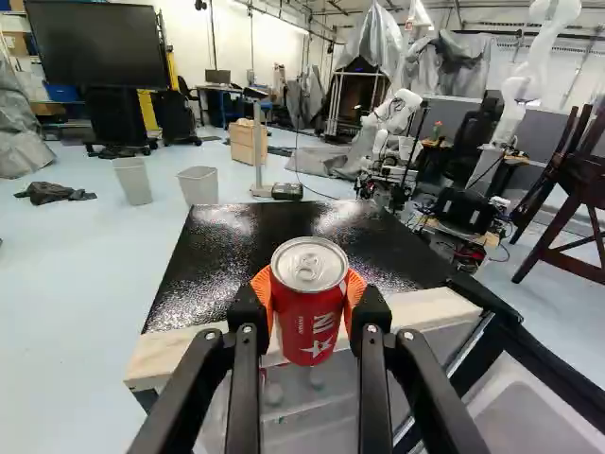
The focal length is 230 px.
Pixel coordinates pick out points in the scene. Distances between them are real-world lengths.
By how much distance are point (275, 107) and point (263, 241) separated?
27.155ft

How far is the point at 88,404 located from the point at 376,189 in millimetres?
2489

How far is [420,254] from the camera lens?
0.422 metres

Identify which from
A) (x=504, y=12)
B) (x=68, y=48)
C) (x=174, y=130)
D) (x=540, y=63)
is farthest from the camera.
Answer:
(x=504, y=12)

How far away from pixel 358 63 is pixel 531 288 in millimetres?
4713

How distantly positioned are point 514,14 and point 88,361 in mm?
9437

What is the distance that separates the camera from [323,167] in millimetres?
3480

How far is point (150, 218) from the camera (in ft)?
6.582

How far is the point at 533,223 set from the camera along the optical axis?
2.638 metres

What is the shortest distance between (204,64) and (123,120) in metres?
3.813

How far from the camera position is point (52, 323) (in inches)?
41.93

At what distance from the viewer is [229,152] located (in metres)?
4.211

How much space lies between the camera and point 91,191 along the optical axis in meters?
2.343

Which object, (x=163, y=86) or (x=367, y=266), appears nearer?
(x=367, y=266)

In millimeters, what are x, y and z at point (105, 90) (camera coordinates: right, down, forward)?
(-2823, -2005, 3016)

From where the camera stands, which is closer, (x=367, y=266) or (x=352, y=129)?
(x=367, y=266)

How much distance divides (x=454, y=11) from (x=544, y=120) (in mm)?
5947

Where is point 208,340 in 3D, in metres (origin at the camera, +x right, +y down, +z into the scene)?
(-0.055, 0.055, 0.120)

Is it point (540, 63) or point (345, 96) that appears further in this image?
point (345, 96)

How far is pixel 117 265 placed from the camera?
1459 millimetres

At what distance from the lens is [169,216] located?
2068mm

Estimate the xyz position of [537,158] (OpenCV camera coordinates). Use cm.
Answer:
(249.9, -85.9, 243.5)

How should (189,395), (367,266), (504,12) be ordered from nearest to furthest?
(189,395)
(367,266)
(504,12)
